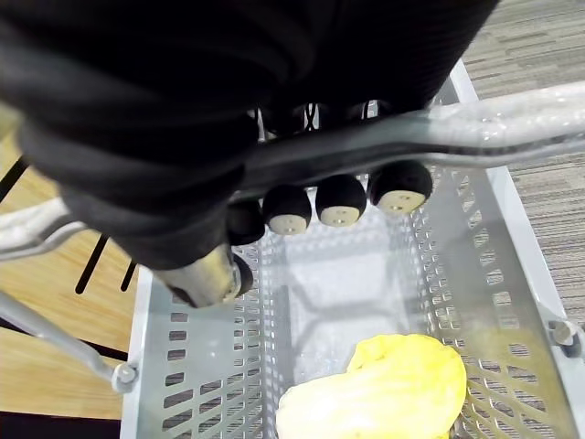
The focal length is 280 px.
**Question:** What depth does the camera see pixel (x=292, y=182) at? I need it in m.
**Answer:** 0.092

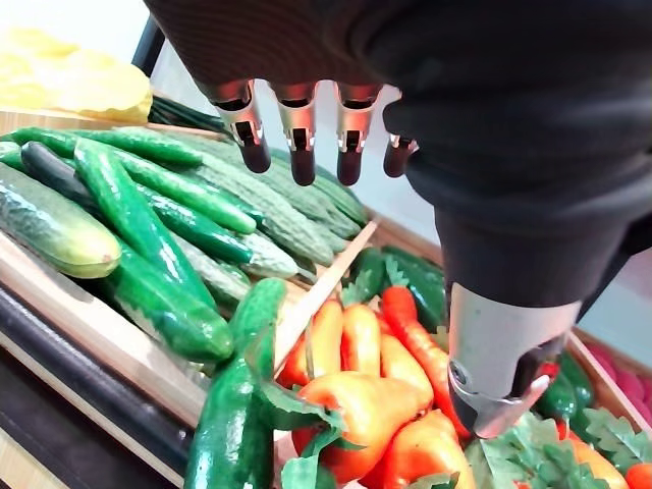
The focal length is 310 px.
**Question:** What depth does the camera see pixel (x=34, y=174) at? I need it in m.
**Answer:** 0.237

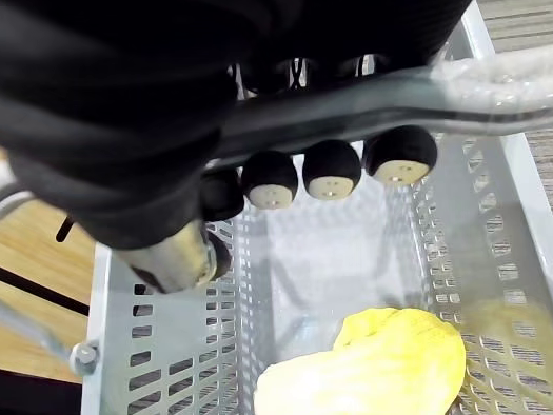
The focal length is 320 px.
**Question:** What depth does the camera see pixel (x=402, y=126) at? I need it in m.
**Answer:** 0.084

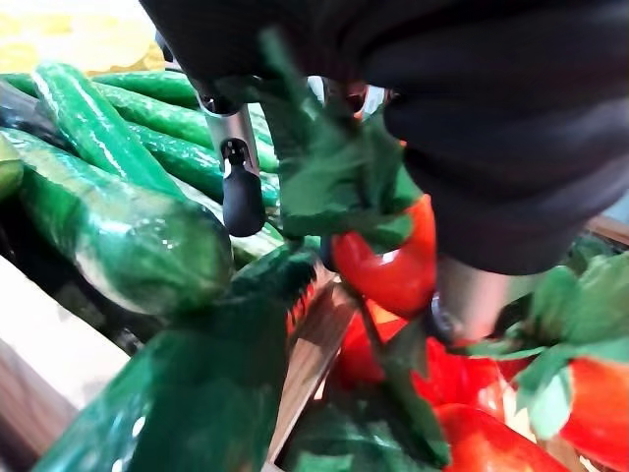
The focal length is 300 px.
**Question:** What depth does the camera see pixel (x=155, y=406) at? I need it in m.
**Answer:** 0.061

